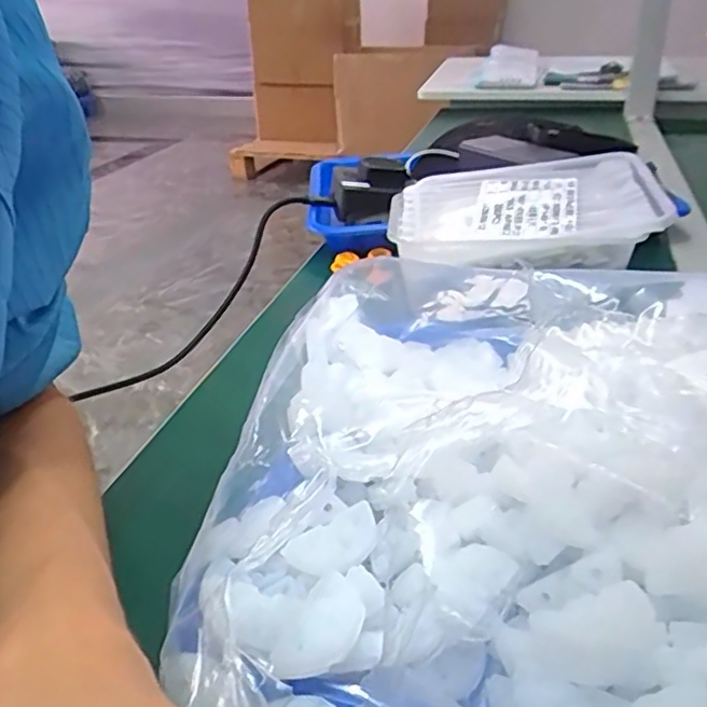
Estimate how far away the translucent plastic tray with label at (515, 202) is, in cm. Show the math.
Opposite edges: (388, 221), (675, 205)
True size ≈ 20.5 cm
Size in pixels = √((675 - 388)² + (221 - 205)²) = 287 px
Focal length ≈ 680 px
Depth = focal length × true size / size in pixels = 680 × 20.5 / 287 = 48.6 cm
